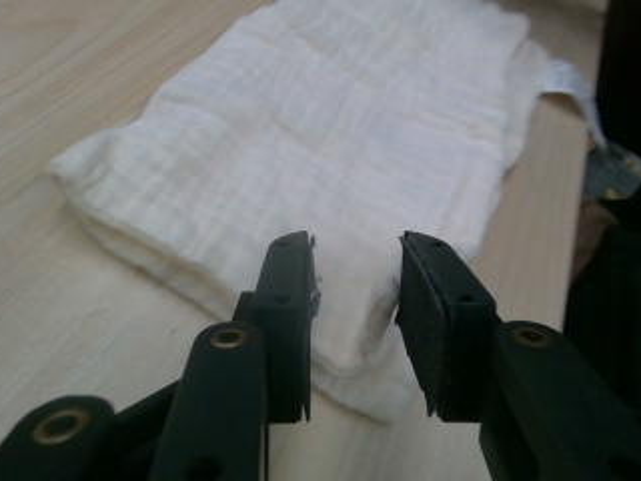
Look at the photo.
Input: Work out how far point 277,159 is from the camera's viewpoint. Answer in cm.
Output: 17.3 centimetres
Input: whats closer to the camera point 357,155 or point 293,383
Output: Point 293,383
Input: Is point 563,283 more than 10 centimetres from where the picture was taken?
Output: Yes
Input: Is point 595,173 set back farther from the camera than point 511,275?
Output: Yes
